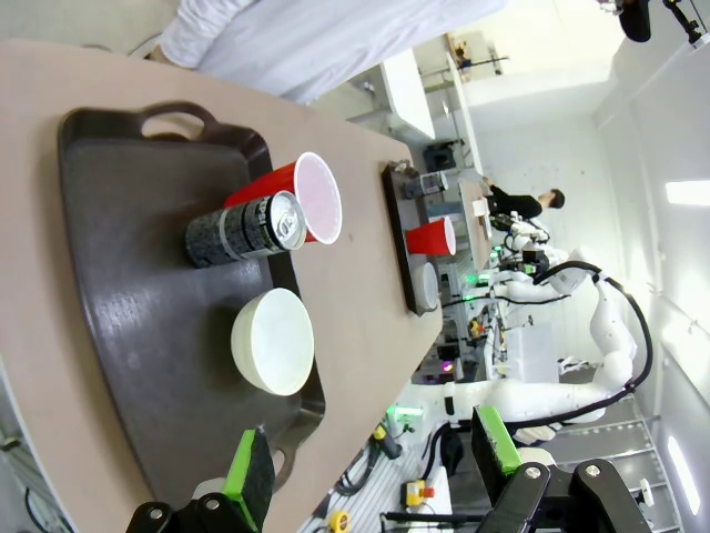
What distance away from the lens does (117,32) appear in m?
1.062

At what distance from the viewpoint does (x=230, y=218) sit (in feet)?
1.120

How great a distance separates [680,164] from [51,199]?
3536 mm

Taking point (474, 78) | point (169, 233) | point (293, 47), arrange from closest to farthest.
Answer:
point (169, 233)
point (293, 47)
point (474, 78)

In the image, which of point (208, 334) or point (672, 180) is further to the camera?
point (672, 180)

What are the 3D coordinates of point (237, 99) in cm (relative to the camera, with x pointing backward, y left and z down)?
(-50.2, 14.8, -24.0)

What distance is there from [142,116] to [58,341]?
0.209m

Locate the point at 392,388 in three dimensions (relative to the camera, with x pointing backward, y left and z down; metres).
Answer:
(-0.773, -0.091, 0.223)

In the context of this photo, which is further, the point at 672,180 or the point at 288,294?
the point at 672,180

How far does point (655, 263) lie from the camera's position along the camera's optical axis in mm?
3035

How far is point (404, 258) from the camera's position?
92.3cm

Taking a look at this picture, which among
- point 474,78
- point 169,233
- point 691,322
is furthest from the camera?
point 474,78

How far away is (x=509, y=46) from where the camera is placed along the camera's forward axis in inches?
137.49

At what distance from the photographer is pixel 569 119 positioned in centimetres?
417.1

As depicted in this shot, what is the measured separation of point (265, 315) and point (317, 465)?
0.265 metres

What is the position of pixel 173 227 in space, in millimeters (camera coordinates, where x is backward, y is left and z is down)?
(-380, 175, -49)

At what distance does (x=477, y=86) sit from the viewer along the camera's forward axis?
3.730 meters

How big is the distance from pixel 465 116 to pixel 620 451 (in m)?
3.630

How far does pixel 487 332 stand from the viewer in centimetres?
267.2

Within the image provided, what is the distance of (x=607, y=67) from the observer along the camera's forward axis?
2.976 meters

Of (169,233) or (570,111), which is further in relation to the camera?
(570,111)

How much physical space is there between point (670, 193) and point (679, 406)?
1.820 meters

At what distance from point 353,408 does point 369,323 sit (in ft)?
0.543
